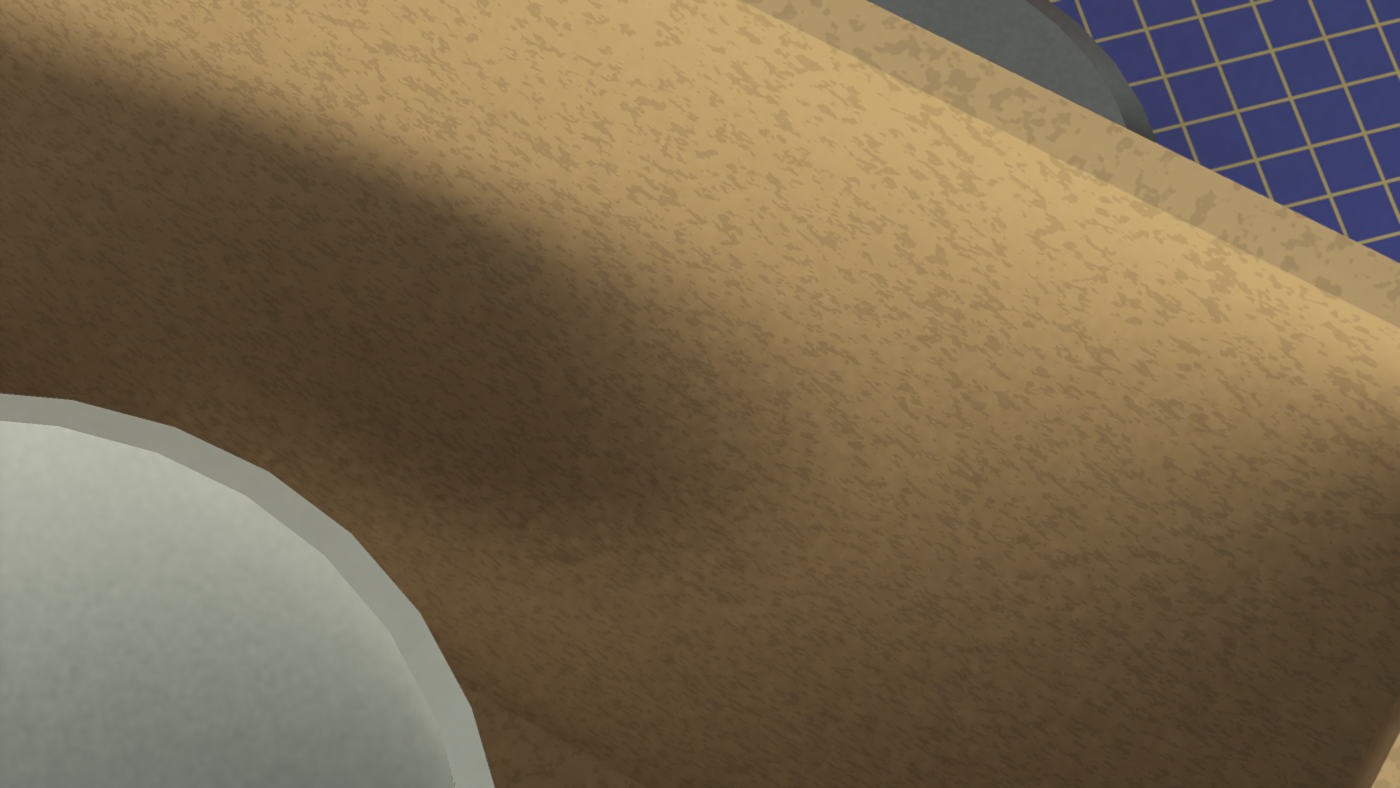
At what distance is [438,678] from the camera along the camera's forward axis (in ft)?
0.90

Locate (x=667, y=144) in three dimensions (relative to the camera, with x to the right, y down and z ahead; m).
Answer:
(-0.003, -0.022, 0.287)

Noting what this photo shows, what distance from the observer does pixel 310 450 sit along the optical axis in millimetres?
412

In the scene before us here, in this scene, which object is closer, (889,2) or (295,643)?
(295,643)

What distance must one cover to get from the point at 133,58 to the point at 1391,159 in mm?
234

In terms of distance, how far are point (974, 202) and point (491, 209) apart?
0.223ft

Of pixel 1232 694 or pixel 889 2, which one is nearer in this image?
pixel 1232 694

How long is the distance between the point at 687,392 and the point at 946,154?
0.07 m

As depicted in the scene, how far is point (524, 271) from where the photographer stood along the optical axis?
0.33 meters

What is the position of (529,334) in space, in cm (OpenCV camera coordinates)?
(-1.8, -0.6, 34.1)

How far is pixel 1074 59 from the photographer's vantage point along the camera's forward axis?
38.4 cm

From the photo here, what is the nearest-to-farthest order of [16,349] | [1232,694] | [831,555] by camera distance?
[1232,694] → [831,555] → [16,349]

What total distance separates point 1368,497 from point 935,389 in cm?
4.4

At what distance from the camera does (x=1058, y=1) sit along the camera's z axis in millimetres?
515

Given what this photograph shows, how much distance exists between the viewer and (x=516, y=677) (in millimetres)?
447

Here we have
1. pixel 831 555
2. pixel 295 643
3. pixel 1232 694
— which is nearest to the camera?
pixel 295 643

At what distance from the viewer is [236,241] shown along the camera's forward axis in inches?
14.34

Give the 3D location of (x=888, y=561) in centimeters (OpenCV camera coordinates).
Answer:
(1.9, 1.7, 34.1)

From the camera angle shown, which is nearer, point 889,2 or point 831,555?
point 831,555

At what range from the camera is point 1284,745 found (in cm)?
32.6

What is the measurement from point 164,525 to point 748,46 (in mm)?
76

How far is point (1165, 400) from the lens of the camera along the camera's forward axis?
0.28 metres

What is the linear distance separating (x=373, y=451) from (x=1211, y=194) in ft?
0.55
